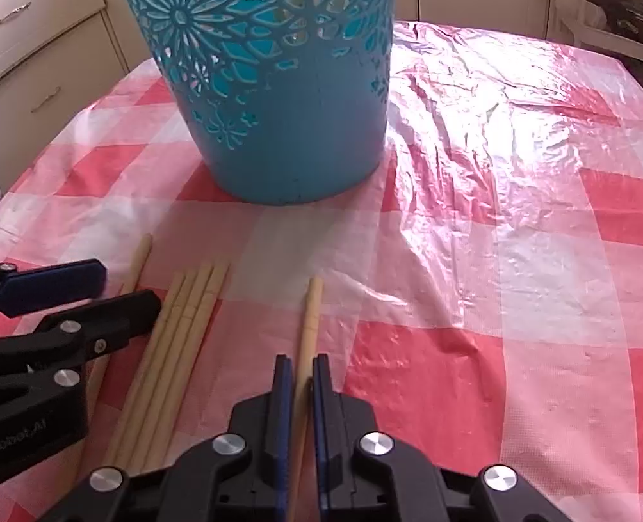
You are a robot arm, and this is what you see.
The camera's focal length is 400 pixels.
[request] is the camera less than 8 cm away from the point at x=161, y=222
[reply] No.
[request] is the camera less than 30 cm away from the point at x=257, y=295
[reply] Yes.
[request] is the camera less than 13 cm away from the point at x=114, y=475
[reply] Yes.
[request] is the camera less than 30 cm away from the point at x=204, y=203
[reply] Yes.
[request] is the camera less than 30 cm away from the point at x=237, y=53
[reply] Yes.
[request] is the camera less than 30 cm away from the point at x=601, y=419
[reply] Yes.
